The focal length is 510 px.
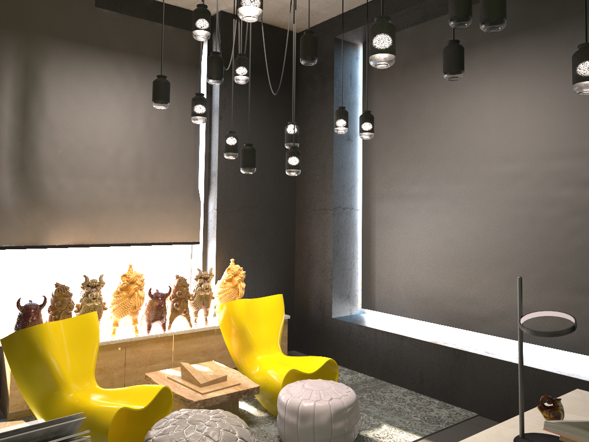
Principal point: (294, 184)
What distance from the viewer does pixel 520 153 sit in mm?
4500

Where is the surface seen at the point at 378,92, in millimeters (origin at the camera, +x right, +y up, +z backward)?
(972, 1058, -5870)

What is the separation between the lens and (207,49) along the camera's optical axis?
19.2 feet

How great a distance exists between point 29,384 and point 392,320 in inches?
142

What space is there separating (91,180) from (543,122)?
13.8 feet

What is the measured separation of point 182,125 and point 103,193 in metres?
1.15

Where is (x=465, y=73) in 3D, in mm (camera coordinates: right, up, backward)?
(1673, 1082, -4975)

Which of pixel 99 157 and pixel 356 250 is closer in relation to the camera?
pixel 99 157

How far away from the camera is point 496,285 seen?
15.2ft

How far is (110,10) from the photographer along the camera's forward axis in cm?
520

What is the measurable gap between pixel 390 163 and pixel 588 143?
81.3 inches

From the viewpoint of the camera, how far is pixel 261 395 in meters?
4.18

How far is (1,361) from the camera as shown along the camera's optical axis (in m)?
4.47

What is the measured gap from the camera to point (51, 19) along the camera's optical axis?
4817 millimetres

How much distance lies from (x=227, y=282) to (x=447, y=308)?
7.23 feet

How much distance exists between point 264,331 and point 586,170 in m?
3.03

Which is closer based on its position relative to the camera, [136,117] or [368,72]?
[136,117]

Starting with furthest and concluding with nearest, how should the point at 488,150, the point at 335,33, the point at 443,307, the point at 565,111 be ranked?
the point at 335,33, the point at 443,307, the point at 488,150, the point at 565,111

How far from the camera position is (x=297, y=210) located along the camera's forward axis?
6262 millimetres

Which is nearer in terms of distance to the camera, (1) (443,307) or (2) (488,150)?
(2) (488,150)

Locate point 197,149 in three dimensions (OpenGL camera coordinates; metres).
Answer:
(-1.10, 0.39, -5.77)

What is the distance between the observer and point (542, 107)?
4.36 metres

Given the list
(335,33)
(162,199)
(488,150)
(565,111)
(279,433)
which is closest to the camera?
(279,433)
